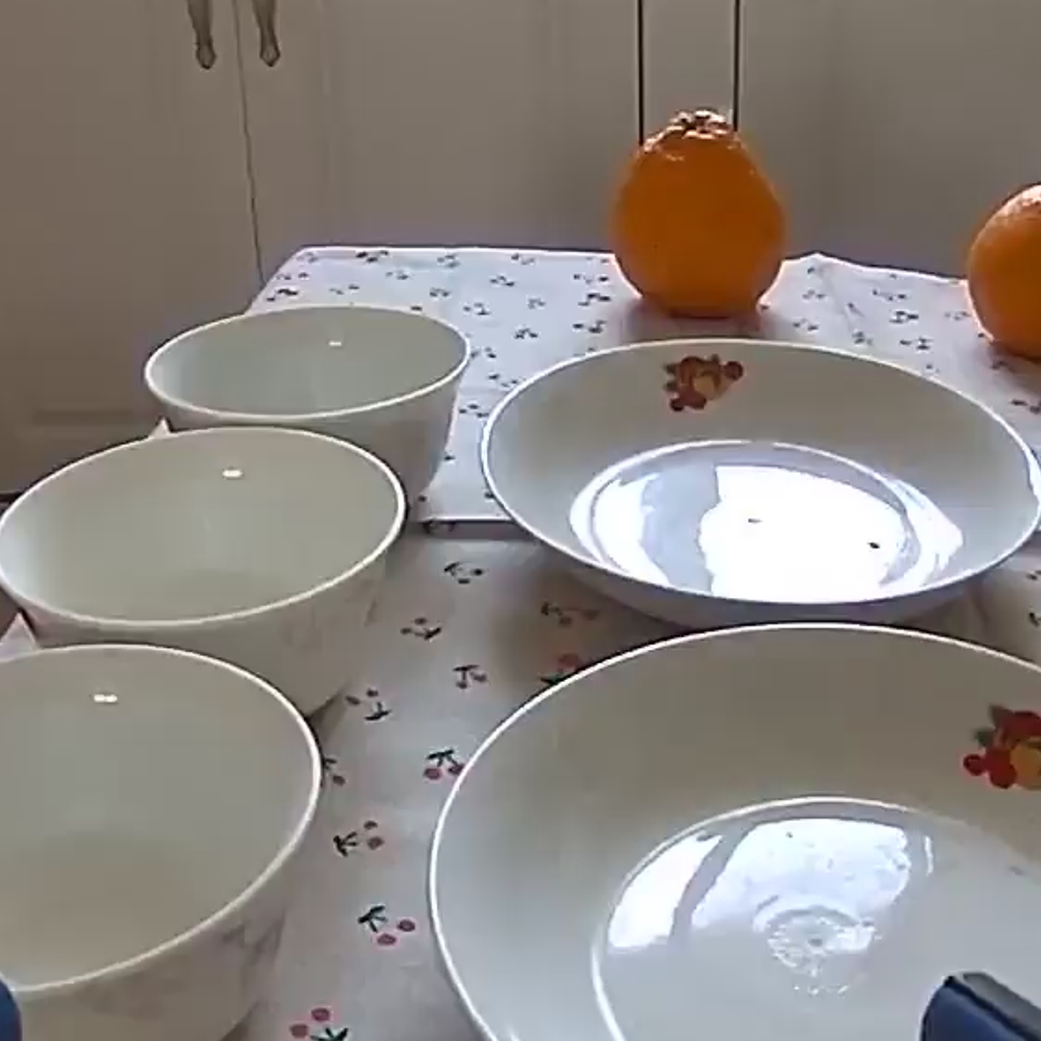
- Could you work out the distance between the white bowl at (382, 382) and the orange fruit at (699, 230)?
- ~19.1 centimetres
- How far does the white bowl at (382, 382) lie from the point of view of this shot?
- ~49.2 centimetres
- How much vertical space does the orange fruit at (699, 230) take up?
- ~8.5 centimetres
